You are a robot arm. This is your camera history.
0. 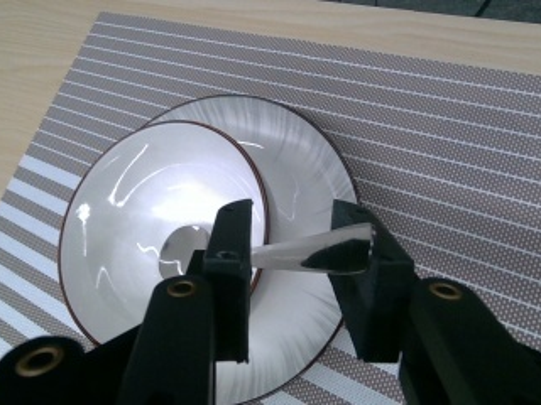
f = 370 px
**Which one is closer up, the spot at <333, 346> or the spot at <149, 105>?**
Looking at the spot at <333, 346> and the spot at <149, 105>, the camera sits closer to the spot at <333, 346>.

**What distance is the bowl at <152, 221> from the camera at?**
Along the camera's viewing axis, the bowl at <152, 221> is 0.214 metres out.

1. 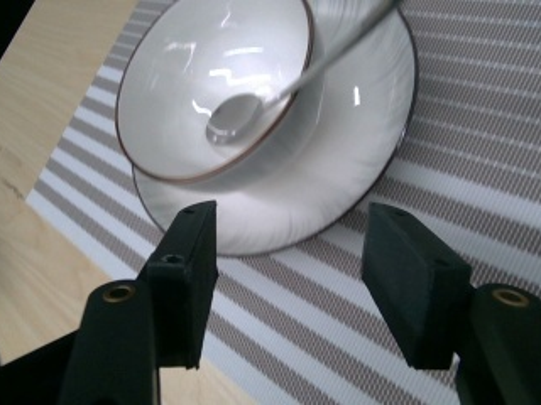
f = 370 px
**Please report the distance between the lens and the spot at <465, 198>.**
The spot at <465, 198> has a depth from the camera of 0.180 metres.

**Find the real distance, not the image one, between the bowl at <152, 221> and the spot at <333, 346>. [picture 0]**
The bowl at <152, 221> and the spot at <333, 346> sit about 0.125 metres from each other.

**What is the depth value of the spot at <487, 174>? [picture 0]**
The image puts the spot at <487, 174> at a depth of 0.208 metres.

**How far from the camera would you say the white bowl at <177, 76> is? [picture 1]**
Seen from the camera, the white bowl at <177, 76> lies at a depth of 0.215 metres.

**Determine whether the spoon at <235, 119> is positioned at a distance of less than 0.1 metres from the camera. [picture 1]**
no

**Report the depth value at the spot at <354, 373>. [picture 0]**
Along the camera's viewing axis, the spot at <354, 373> is 0.198 metres out.

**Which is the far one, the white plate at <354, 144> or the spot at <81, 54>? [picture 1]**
Comparing the spot at <81, 54> and the white plate at <354, 144>, the more distant object is the spot at <81, 54>.

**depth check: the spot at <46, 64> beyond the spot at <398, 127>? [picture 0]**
yes

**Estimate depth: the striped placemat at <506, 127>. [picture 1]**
From the look of it, the striped placemat at <506, 127> is 0.182 metres from the camera.

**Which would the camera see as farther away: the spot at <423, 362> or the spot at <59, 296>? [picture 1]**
Of the two, the spot at <423, 362> and the spot at <59, 296>, the farther is the spot at <59, 296>.

